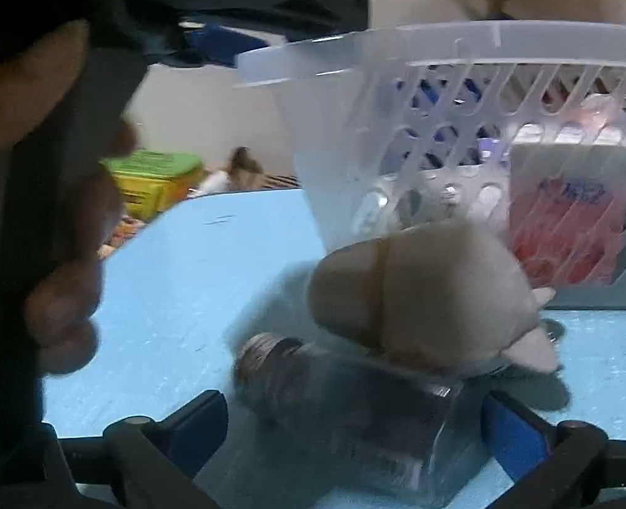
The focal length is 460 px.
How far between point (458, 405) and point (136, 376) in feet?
0.498

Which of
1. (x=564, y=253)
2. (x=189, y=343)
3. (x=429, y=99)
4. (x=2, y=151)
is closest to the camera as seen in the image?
(x=2, y=151)

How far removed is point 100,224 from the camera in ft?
0.364

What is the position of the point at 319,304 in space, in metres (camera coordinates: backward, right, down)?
(-0.168, 0.002, 0.018)

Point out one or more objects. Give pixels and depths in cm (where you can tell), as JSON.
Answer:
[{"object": "pink packet", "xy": [566, 220], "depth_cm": 16.5}, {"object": "grey plush toy", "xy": [423, 301], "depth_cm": 14.0}, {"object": "clear plastic bottle", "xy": [361, 426]}, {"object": "clear slotted basket", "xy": [535, 58]}]

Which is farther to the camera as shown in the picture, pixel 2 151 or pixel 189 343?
pixel 189 343

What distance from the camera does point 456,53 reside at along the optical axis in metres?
0.135

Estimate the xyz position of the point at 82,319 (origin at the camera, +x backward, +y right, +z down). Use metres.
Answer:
(-0.104, -0.058, 0.015)

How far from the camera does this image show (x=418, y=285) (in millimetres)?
143

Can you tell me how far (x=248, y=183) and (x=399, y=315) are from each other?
0.991 metres

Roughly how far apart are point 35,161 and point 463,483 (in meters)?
0.138

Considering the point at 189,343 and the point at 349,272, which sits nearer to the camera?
the point at 349,272

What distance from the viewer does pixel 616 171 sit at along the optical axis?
0.475ft

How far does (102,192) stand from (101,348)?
0.143 meters

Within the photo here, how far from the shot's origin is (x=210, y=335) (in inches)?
8.66

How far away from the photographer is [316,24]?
0.456 ft

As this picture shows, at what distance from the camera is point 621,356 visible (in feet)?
0.494

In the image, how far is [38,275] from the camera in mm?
96
